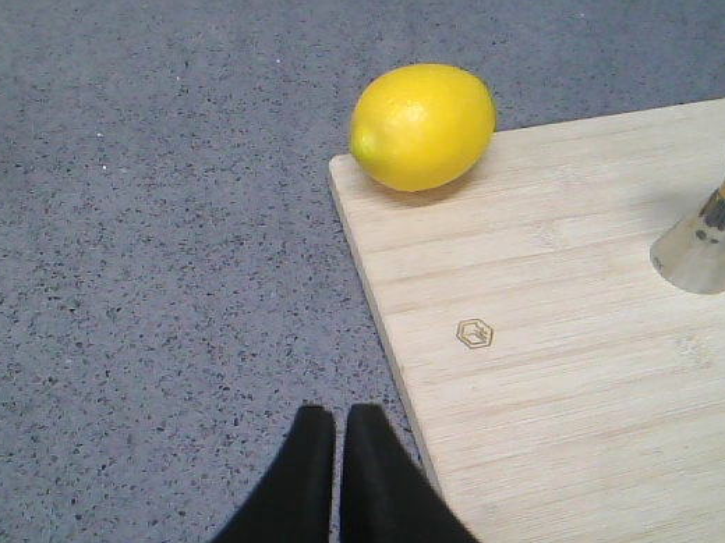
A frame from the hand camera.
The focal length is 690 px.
Operator: Relative to the camera, is point (161, 64) nearer than point (32, 396)?
Robot: No.
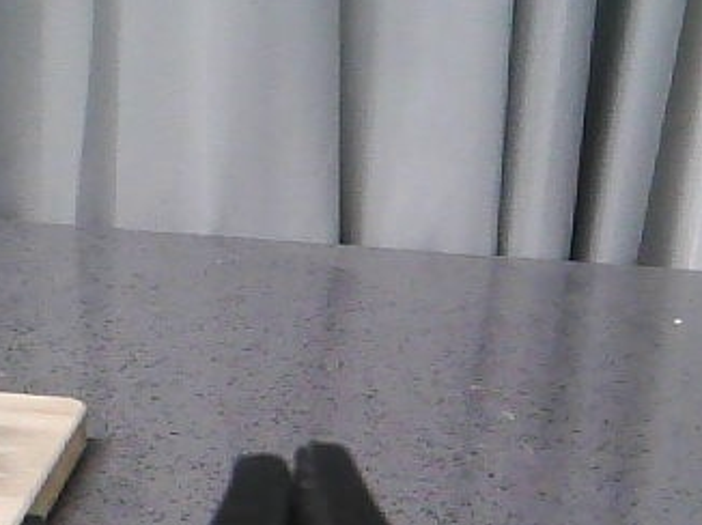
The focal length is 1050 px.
Operator: Relative to the camera, is point (11, 476) nearer than point (511, 343)?
Robot: Yes.
